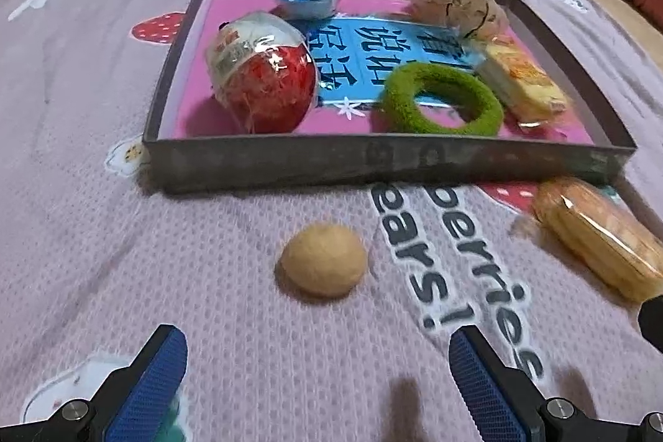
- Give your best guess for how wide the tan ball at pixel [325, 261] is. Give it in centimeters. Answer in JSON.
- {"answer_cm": 3.2}
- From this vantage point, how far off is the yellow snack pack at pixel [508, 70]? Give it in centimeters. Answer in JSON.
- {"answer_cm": 22.4}
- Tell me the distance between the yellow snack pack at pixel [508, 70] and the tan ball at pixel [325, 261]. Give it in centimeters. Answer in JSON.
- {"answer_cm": 18.8}
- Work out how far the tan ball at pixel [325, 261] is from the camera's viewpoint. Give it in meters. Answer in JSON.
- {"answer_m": 0.151}
